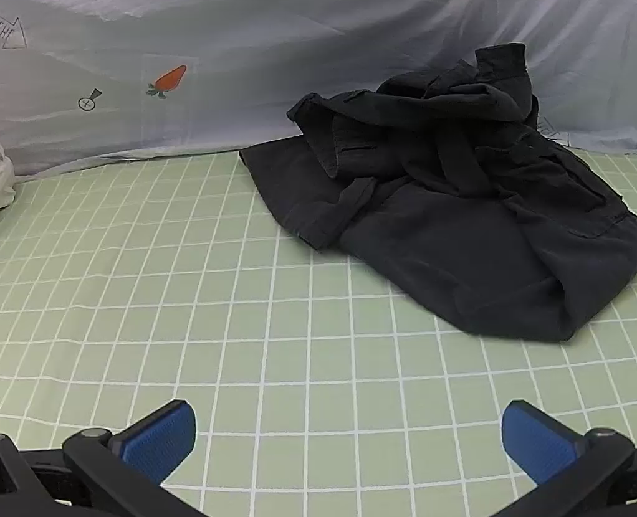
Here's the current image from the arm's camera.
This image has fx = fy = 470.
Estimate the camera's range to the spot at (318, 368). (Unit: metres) About 0.373 metres.
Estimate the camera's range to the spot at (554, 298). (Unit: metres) About 0.387 metres.
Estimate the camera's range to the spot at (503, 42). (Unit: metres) About 0.548 metres.
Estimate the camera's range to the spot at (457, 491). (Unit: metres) About 0.285 metres.
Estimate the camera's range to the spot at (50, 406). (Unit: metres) About 0.337 metres.
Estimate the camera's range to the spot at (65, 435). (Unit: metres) About 0.315 metres.
